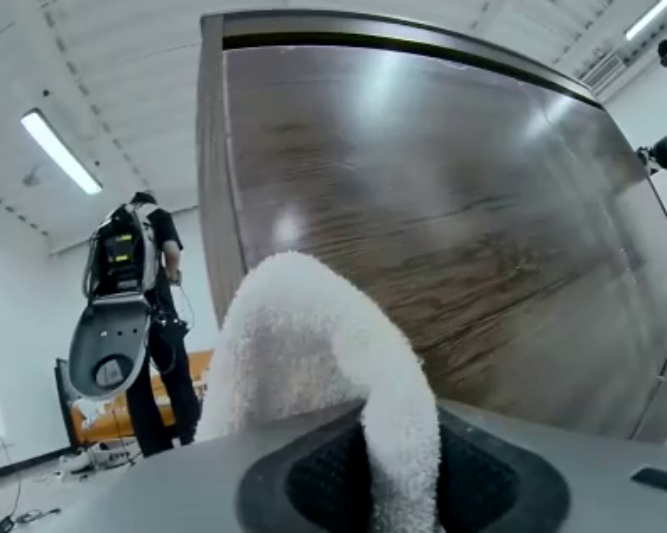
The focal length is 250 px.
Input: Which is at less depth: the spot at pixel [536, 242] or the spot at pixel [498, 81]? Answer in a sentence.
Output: That would be the spot at pixel [536, 242].
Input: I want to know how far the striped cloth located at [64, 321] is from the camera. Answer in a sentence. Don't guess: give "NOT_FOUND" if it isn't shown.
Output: NOT_FOUND
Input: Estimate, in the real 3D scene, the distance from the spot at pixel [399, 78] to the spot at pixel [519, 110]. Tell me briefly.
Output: roughly 16.2 cm
